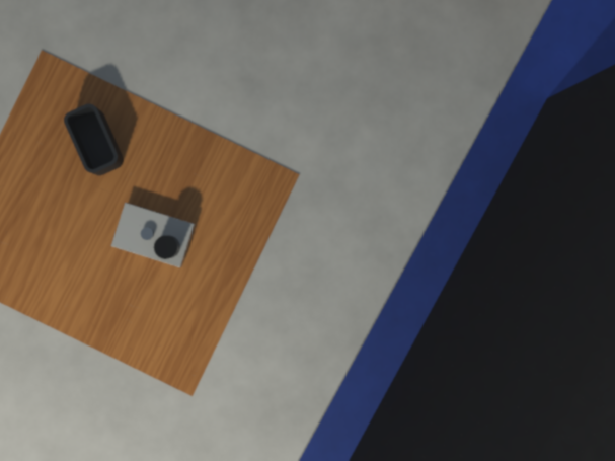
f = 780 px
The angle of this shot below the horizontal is 87°.
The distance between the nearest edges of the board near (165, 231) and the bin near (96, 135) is 4 centimeters.
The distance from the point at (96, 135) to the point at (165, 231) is 14 centimeters.
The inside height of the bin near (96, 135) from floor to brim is 3 centimeters.
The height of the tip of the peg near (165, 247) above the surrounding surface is 3 centimeters.
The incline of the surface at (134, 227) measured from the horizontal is 0°.
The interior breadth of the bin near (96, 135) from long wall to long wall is 3 centimeters.
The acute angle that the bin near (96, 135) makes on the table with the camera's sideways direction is 66°.
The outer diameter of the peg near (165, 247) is 3 centimeters.
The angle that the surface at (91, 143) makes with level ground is 0°.
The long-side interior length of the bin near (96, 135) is 7 centimeters.
